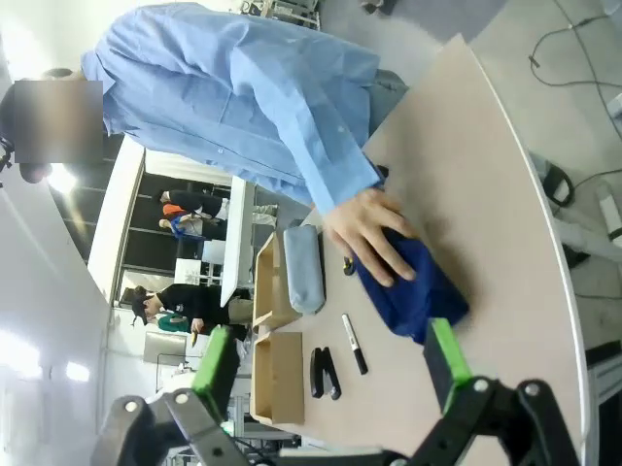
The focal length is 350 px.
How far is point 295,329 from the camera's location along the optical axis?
94.6 cm

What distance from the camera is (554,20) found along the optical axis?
102.3 cm

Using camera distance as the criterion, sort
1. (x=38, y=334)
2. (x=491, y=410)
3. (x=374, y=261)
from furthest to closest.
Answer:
1. (x=38, y=334)
2. (x=374, y=261)
3. (x=491, y=410)

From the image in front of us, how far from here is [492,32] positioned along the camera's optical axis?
1.387m

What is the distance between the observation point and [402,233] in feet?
1.465

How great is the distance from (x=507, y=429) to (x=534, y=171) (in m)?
0.344

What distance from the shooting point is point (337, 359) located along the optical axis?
0.690 meters

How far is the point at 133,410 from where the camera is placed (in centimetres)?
9.2

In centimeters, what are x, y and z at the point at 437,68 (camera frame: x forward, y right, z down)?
(50.3, 20.8, -28.1)

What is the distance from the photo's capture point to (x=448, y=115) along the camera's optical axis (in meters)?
0.472

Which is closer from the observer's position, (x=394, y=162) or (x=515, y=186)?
(x=515, y=186)

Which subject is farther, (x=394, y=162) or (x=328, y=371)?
(x=328, y=371)

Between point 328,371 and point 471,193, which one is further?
point 328,371

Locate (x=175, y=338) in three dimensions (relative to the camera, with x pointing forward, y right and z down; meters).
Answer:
(5.691, -2.394, 1.745)

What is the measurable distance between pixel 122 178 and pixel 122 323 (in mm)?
2526

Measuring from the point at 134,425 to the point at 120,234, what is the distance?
229.16 inches

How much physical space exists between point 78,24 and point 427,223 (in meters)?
4.687

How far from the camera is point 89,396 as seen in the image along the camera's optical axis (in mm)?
4022

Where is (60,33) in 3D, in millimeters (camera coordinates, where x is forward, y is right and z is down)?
(2963, -3083, -2537)

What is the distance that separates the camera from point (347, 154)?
48.0 centimetres

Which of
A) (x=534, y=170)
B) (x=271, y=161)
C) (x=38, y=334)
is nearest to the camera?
(x=534, y=170)

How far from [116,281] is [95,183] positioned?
1687mm

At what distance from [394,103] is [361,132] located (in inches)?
4.04
